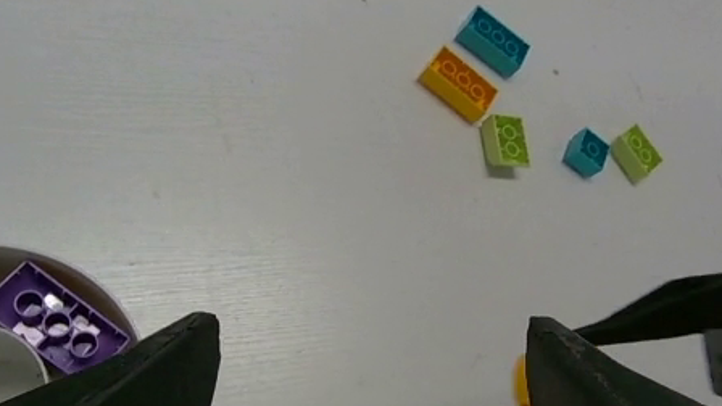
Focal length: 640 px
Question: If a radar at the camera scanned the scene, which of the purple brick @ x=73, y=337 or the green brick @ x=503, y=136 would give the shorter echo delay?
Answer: The purple brick

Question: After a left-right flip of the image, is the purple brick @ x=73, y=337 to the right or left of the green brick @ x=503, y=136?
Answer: Right

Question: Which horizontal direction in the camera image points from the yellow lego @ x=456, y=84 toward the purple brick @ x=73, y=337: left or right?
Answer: Left

